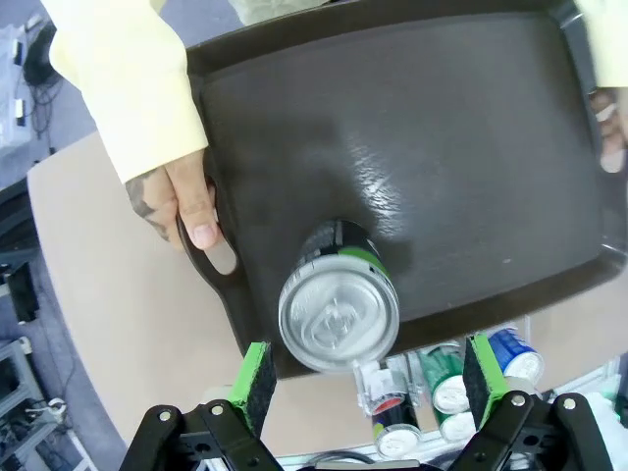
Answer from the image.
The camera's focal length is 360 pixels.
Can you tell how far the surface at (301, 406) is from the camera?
~20.0 in
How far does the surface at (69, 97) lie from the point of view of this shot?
~53.2 in
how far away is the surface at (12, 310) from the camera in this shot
~63.0 in
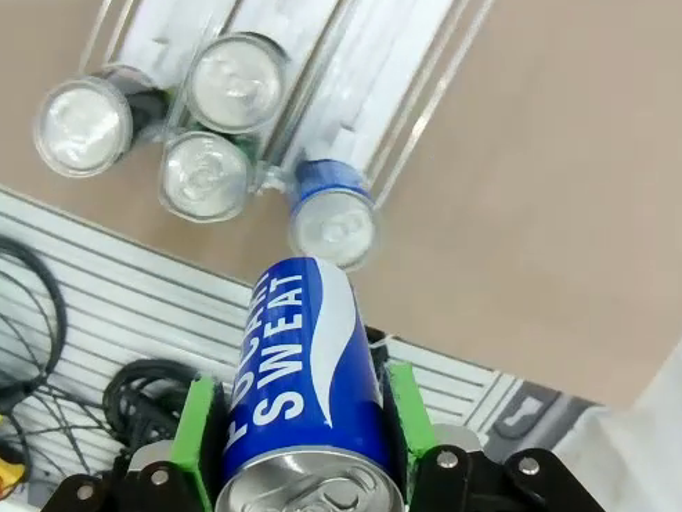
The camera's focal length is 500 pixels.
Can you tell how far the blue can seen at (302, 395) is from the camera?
~5.0 in
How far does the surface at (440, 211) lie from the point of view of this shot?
~17.3 in
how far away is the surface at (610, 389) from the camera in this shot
~22.2 in
